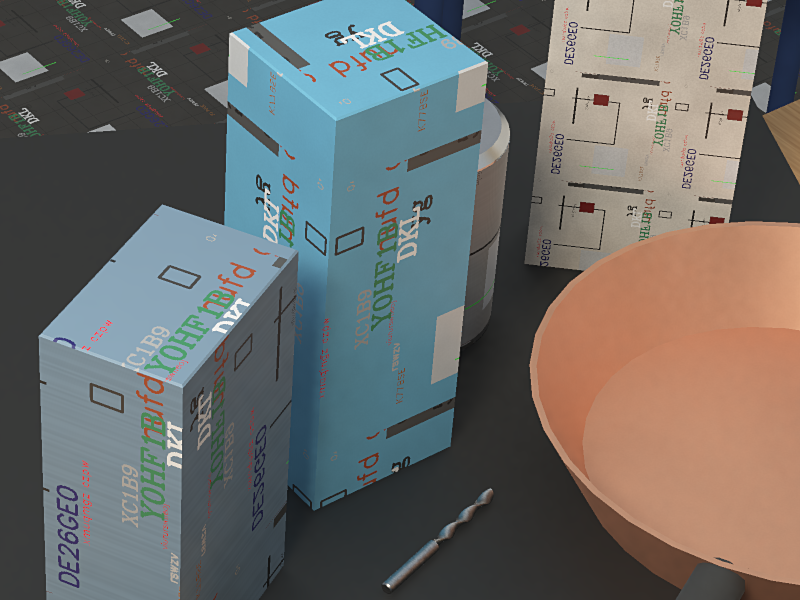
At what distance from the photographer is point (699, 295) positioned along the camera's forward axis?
1.225 metres

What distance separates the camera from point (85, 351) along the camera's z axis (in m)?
0.941

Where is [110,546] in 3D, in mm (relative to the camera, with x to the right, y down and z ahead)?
(-108, 92, 994)

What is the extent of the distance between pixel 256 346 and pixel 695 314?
0.307 m

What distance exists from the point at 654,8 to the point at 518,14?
2.008 m

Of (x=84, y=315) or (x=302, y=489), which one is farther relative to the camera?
(x=302, y=489)

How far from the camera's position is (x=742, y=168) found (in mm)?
1339

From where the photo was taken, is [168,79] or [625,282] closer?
[625,282]

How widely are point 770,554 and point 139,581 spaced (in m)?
0.279

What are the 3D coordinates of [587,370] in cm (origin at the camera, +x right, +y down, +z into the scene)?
(8.4, 3.1, 118.4)

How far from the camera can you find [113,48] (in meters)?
3.057

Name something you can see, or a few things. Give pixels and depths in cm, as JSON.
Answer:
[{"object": "box", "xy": [363, 221], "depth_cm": 104.0}]

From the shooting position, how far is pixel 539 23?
315.4 centimetres

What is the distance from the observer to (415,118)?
1026 mm

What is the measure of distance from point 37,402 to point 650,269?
0.283 m

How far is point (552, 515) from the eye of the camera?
3.711 feet

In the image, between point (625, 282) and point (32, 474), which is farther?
point (625, 282)

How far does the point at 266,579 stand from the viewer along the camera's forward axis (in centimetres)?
108.1
